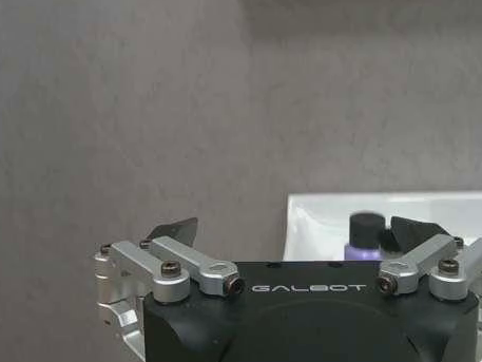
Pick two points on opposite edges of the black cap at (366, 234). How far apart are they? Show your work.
Physical span ≈ 3.7 cm
Endpoints: (366, 249), (368, 211)
Span in pixels = √((368 − 366)² + (249 − 211)²) = 38 px
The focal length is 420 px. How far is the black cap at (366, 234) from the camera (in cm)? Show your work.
Distance = focal length × physical span ÷ span in pixels = 420 × 3.7 ÷ 38 = 40.9 cm
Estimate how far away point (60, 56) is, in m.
0.665
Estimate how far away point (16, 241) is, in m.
0.717
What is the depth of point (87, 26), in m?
0.654
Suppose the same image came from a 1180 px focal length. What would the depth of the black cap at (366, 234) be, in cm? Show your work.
Distance = focal length × physical span ÷ span in pixels = 1180 × 3.7 ÷ 38 = 114.9 cm
